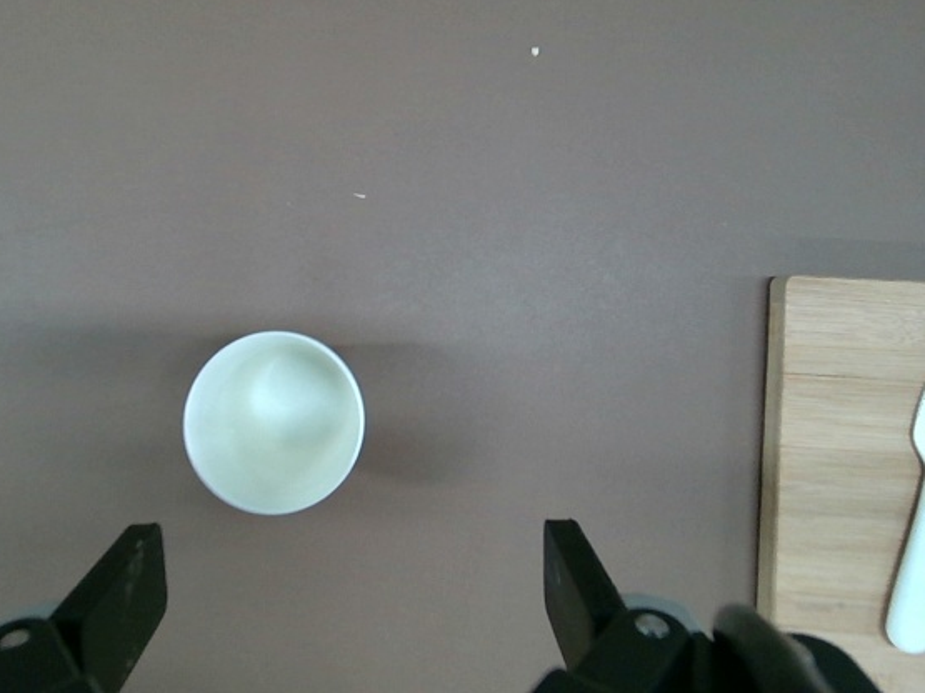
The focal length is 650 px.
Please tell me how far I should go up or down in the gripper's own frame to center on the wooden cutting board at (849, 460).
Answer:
Down: 46 mm
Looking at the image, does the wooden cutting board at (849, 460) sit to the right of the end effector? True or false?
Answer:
True
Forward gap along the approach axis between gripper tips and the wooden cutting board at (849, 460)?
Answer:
164 mm
